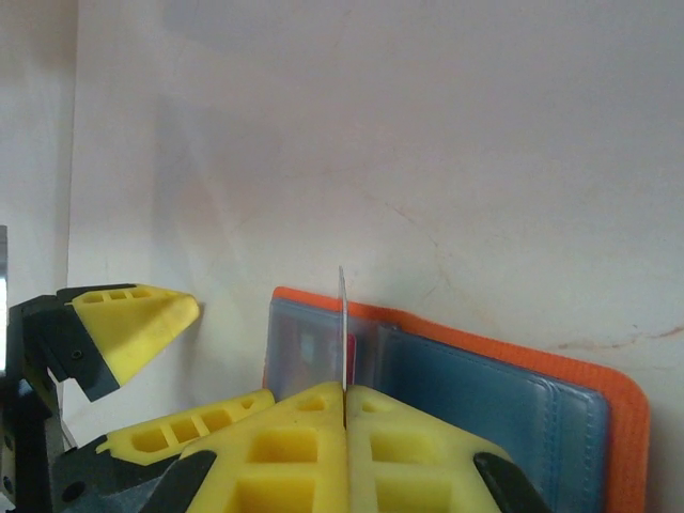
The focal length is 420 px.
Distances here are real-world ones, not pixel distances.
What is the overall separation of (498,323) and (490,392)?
19mm

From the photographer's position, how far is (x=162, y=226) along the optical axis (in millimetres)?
306

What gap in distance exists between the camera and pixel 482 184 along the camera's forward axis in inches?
4.73

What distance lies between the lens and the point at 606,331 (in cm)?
9.6

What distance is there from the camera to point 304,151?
18.3 cm

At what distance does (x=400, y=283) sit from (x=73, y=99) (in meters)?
0.638

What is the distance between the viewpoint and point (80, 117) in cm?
53.7

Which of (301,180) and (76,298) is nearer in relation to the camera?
(301,180)

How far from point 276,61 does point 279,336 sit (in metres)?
0.130

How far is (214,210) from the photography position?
0.245 metres

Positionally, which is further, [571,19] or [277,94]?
[277,94]

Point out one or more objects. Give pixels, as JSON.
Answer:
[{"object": "held card", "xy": [343, 321]}]

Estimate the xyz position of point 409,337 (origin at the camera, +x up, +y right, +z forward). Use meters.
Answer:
(-0.025, 0.022, 0.129)

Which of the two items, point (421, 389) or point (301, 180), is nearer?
point (421, 389)

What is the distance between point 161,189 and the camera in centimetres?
31.0

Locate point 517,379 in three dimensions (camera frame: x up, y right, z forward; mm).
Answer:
(-30, 43, 101)

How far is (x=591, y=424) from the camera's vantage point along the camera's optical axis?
3.49 inches

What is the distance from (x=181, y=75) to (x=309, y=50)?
0.150 metres
